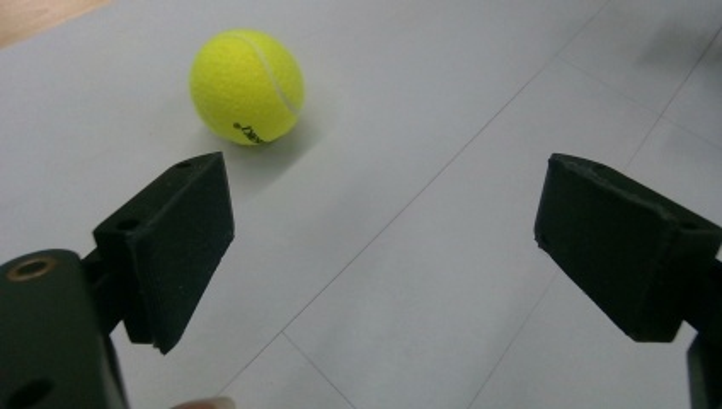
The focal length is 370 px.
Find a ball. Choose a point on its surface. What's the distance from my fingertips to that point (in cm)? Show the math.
Where the fingertips would meet: at (377, 188), depth ≈ 10.8 cm
Ball: at (247, 87), depth ≈ 19.5 cm
Forward = object depth − fingertip depth = 19.5 − 10.8 = 8.7 cm
Right of the fingertips ≈ -6.5 cm
Down from the fingertips ≈ -5.7 cm
Total distance = √(forward² + right² + down²) = √(8.7² + (-6.5)² + (-5.7)²) = 12.3 cm
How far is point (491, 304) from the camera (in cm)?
20.4
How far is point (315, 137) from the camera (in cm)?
25.0
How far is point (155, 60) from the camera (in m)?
0.276
